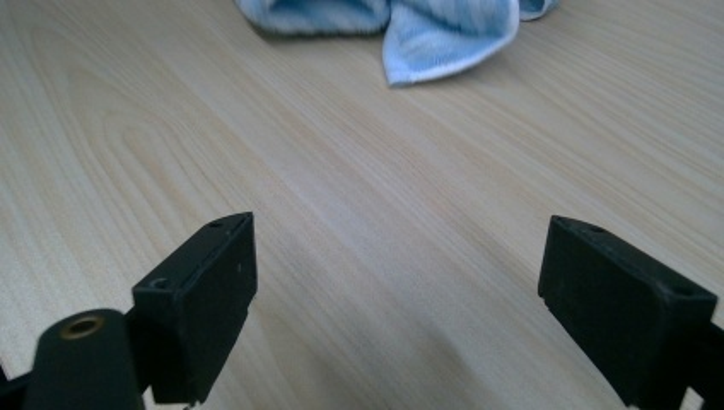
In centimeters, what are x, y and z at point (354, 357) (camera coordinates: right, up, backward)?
(-0.2, -5.1, -12.4)

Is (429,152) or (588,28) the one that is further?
(588,28)

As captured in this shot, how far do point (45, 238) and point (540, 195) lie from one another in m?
0.20

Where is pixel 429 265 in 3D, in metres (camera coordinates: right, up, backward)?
(0.027, -0.023, -0.144)

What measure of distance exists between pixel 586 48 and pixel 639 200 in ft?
0.37

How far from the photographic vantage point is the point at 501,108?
0.19 m

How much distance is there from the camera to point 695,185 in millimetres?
177

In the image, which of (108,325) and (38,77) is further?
(38,77)

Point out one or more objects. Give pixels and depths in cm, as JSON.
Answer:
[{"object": "towel", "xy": [444, 26], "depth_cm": 20.4}]

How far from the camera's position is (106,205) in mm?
146

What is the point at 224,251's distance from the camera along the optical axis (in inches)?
3.13

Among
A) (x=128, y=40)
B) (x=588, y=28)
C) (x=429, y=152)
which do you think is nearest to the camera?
(x=429, y=152)

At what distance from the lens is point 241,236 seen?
0.290ft

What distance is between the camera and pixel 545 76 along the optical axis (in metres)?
0.21

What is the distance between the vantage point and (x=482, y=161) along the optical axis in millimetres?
174

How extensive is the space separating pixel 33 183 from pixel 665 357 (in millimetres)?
206

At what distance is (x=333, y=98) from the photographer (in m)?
0.19

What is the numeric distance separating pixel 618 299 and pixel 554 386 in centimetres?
7.1
